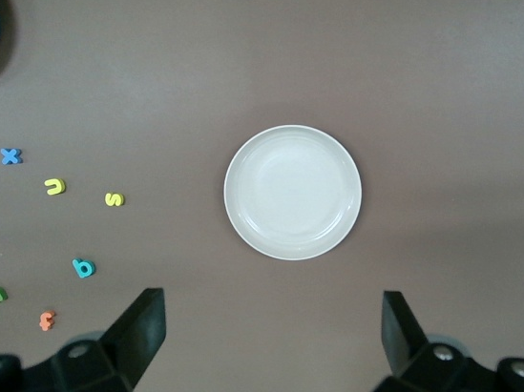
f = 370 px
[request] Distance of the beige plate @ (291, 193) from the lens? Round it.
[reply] 55 cm
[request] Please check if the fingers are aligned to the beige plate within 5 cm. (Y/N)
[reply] Y
